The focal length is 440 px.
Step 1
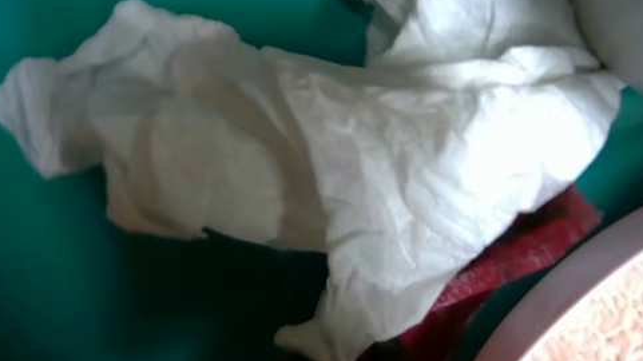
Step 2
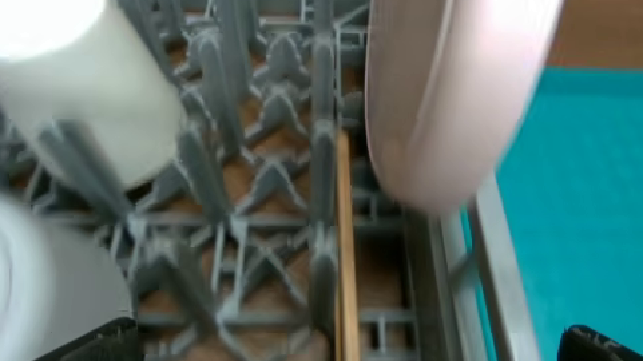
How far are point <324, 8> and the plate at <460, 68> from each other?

Estimated: 0.137 m.

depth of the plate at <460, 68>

It's roughly 0.113 m from the lens.

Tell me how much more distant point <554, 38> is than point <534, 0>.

Roughly 0.256 m farther from the camera.

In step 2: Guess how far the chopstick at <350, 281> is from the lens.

About 0.193 m.

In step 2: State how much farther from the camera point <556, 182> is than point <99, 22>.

0.095 m farther.

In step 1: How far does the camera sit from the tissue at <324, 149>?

0.080 m, roughly.

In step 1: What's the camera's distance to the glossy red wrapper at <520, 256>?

Roughly 0.093 m from the viewpoint.

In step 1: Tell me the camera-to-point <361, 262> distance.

Close to 0.081 m.

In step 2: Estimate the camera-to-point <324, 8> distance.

Roughly 0.231 m from the viewpoint.

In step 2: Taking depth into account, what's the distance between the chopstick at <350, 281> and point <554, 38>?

It comes to 0.297 m.

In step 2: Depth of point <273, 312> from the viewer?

I'd estimate 0.214 m.

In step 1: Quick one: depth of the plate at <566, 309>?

Maybe 0.089 m.

